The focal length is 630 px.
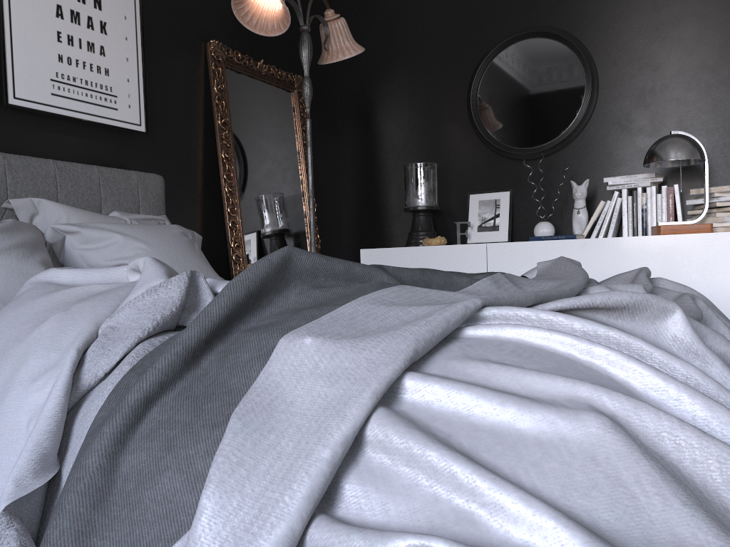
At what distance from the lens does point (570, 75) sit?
433 centimetres

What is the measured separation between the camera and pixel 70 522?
796 millimetres

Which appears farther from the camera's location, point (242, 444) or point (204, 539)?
point (242, 444)

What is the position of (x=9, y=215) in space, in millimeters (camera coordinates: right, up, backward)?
(-1475, 294, -2623)

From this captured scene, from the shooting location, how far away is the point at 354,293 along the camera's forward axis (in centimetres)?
114

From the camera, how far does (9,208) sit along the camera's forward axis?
2607 millimetres

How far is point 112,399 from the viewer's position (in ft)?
3.16

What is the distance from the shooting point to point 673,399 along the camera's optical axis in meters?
0.85

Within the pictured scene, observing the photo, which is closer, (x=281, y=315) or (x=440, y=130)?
(x=281, y=315)

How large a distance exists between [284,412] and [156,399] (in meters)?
0.24

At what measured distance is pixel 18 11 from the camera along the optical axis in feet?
9.17

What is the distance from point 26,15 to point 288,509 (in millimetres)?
2975

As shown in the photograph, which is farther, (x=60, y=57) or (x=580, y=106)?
(x=580, y=106)

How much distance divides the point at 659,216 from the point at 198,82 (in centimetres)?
291

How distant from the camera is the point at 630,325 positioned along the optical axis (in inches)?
52.6

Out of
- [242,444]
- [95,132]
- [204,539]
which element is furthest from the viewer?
[95,132]

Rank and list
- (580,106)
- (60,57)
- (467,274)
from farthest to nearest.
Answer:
(580,106)
(60,57)
(467,274)

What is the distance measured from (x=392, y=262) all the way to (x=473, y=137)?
119 cm

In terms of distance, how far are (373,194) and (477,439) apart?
14.8ft

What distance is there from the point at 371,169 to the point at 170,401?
4365 mm

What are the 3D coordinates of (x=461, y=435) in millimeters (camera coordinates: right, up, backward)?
(113, -175, -740)

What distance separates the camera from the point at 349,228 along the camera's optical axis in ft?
17.3

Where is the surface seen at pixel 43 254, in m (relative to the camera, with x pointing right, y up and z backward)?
(-1.13, 0.11, -2.23)
